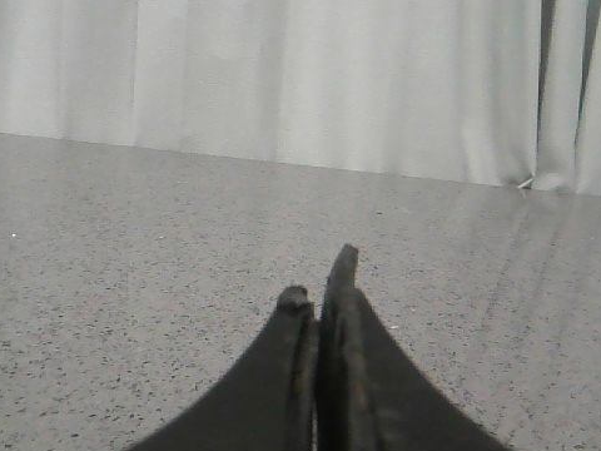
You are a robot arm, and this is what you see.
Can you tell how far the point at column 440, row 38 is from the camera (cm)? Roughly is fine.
74
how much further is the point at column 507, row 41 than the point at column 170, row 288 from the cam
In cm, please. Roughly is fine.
32
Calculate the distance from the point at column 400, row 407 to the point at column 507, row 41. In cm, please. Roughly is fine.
74
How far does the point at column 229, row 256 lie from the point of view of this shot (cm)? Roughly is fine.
48
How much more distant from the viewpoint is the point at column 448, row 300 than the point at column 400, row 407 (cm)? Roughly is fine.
36
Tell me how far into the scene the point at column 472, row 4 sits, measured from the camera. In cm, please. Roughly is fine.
72
